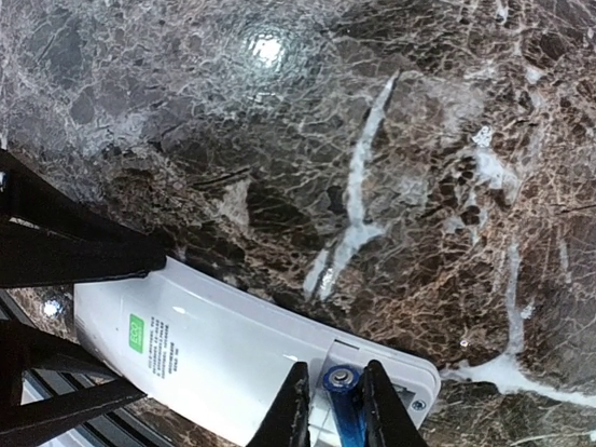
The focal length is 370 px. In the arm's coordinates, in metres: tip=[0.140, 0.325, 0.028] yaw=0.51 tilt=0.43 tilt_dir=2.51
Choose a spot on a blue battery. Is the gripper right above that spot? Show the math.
Blue battery: pixel (341, 379)
Going straight down, the gripper lands at: (342, 360)
Gap right in the picture ≈ 0.002 m
Gap up in the picture ≈ 0.002 m
Picture right, in the arm's axes = (cos(yaw), sin(yaw)) = (cos(0.51), sin(0.51)) = (0.873, 0.488)
Picture up, in the arm's axes = (-sin(yaw), cos(yaw)) = (-0.488, 0.873)
Move = gap right × picture right + gap up × picture up = 0.002 × (0.873, 0.488) + 0.002 × (-0.488, 0.873) = (0.001, 0.003) m
Target = tip + move = (0.140, 0.325) + (0.001, 0.003) = (0.141, 0.328) m
Length of the move = √(0.001² + 0.003²) = 0.003 m
Lined up (within 0.02 m)? 0.003 < 0.02, so yes
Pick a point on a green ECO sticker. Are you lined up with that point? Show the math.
Green ECO sticker: pixel (135, 322)
Going straight down, the gripper lands at: (342, 360)
Gap right in the picture ≈ -0.071 m
Gap up in the picture ≈ 0.006 m
Picture right, in the arm's axes = (cos(yaw), sin(yaw)) = (cos(0.51), sin(0.51)) = (0.873, 0.488)
Picture up, in the arm's axes = (-sin(yaw), cos(yaw)) = (-0.488, 0.873)
Move = gap right × picture right + gap up × picture up = -0.071 × (0.873, 0.488) + 0.006 × (-0.488, 0.873) = (-0.065, -0.029) m
Target = tip + move = (0.140, 0.325) + (-0.065, -0.029) = (0.075, 0.296) m
Length of the move = √((-0.065)² + (-0.029)²) = 0.071 m
Lined up (within 0.02 m)? 0.071 ≥ 0.02, so no
